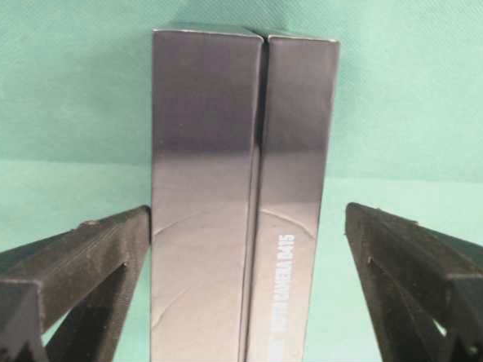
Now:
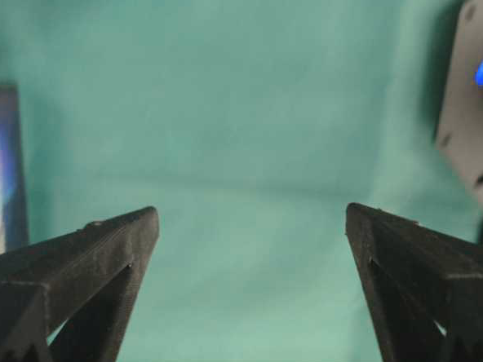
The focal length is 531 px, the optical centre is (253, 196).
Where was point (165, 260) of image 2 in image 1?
hidden
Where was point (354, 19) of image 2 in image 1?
out of view
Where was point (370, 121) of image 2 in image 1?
out of view
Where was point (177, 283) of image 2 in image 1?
hidden
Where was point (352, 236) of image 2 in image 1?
on the gripper
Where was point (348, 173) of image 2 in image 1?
out of view
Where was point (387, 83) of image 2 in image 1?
out of view
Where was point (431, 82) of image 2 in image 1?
out of view
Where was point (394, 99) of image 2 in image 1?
out of view
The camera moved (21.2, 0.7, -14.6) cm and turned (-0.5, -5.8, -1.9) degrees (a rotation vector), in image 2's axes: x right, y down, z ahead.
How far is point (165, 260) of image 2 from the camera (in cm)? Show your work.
In image 1: hidden, so can't triangulate
Depth by eye ≈ 42.0 cm
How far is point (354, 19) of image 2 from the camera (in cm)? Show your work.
In image 1: out of view, so can't triangulate
Depth by eye ≈ 35.6 cm
